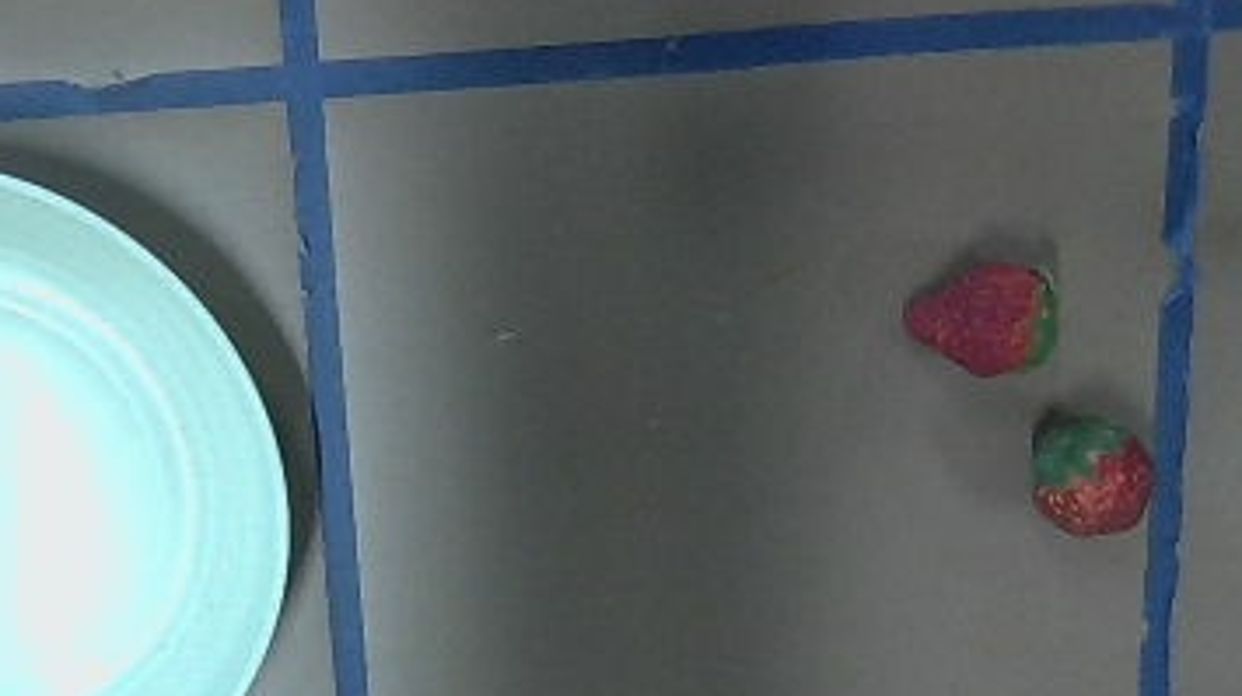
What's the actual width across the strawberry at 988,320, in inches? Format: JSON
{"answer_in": 1.5}
